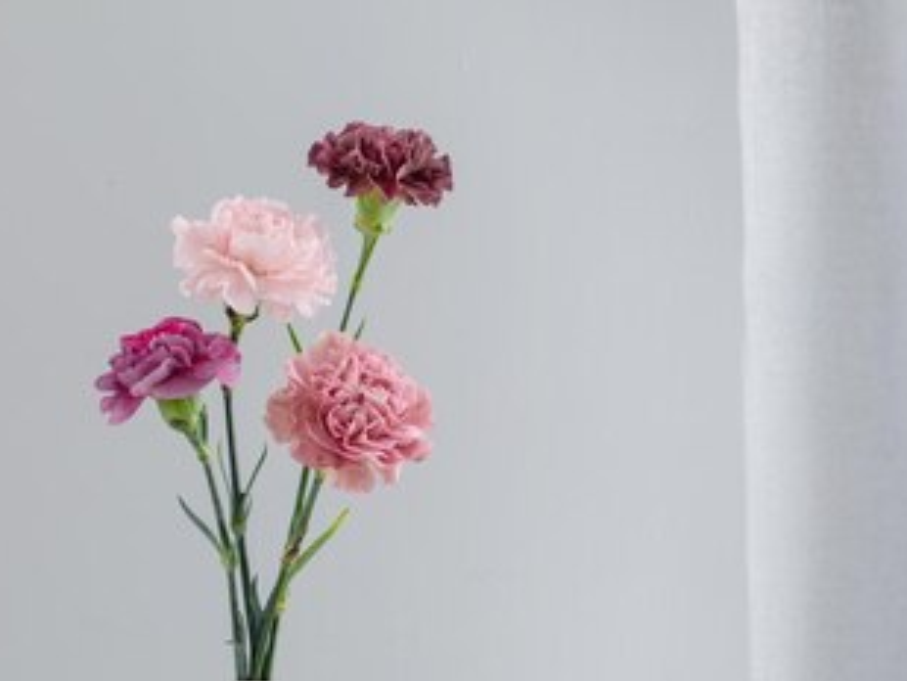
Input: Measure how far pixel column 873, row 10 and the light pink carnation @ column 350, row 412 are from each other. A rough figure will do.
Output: 0.3 metres
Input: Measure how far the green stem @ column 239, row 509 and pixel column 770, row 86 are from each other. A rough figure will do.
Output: 0.3 metres
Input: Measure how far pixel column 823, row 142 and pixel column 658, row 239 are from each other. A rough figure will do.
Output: 0.4 metres
